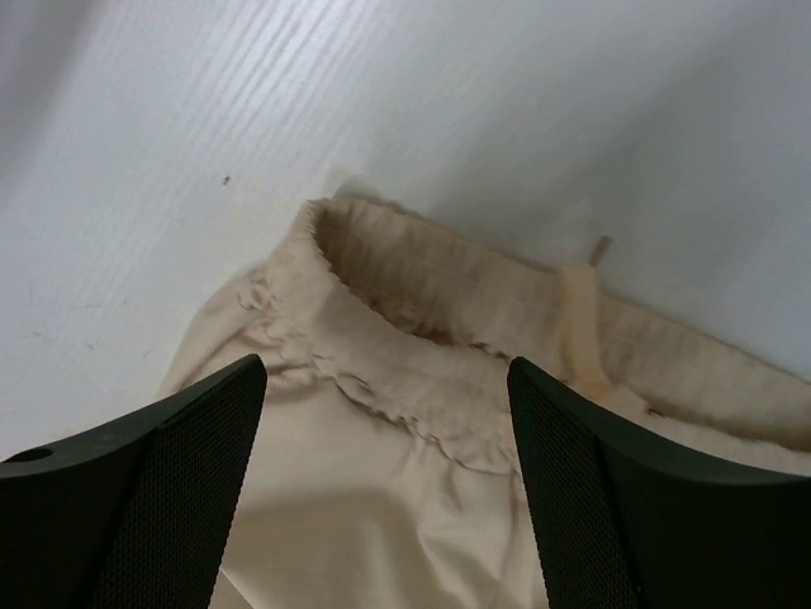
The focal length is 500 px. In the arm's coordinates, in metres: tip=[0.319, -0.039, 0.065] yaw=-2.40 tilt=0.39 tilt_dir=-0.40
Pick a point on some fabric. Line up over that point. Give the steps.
Fabric: pixel (387, 324)
Where the gripper would land: (413, 284)
Offset right in the picture ≈ -0.007 m
Offset up in the picture ≈ -0.007 m
Picture right, in the arm's axes = (cos(yaw), sin(yaw)) = (cos(-2.40), sin(-2.40)) = (-0.737, -0.675)
Picture up, in the arm's axes = (-sin(yaw), cos(yaw)) = (0.675, -0.737)
Move = offset right × picture right + offset up × picture up = -0.007 × (-0.737, -0.675) + (-0.007) × (0.675, -0.737) = (0.000, 0.010) m
Target = tip + move = (0.319, -0.039) + (0.000, 0.010) = (0.319, -0.029) m
Length of the move = √(0.000² + 0.010²) = 0.010 m
Lined up already (within 0.02 m)? 0.010 < 0.02, so yes
